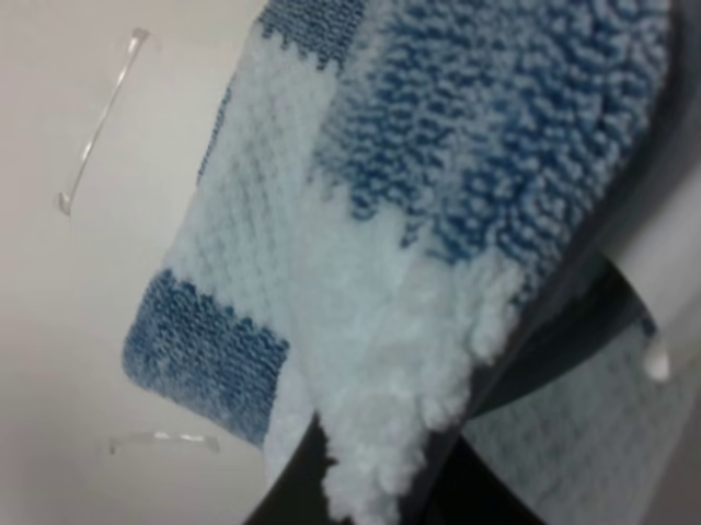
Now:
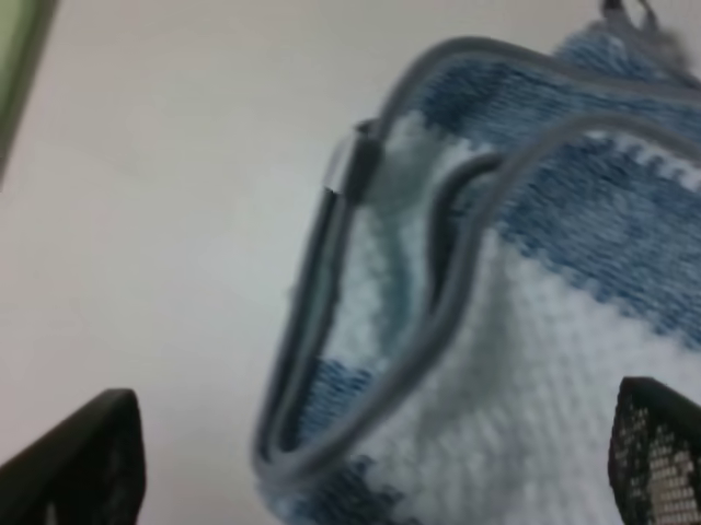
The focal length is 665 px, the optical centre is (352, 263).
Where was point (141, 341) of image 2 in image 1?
out of view
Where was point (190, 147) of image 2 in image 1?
out of view
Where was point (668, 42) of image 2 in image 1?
out of view
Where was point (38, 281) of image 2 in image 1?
out of view
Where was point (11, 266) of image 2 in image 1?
out of view
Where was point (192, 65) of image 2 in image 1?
out of view
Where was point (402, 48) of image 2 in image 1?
out of view
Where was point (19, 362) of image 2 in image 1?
out of view
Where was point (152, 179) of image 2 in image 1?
out of view
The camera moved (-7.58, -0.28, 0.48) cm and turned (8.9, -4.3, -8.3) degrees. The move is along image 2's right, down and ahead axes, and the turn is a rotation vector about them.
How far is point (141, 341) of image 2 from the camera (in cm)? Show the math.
Match in image 1: out of view, so can't triangulate
Depth ~ 31.1 cm
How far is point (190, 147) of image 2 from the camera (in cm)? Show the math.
Match in image 1: out of view, so can't triangulate
Depth ~ 32.1 cm
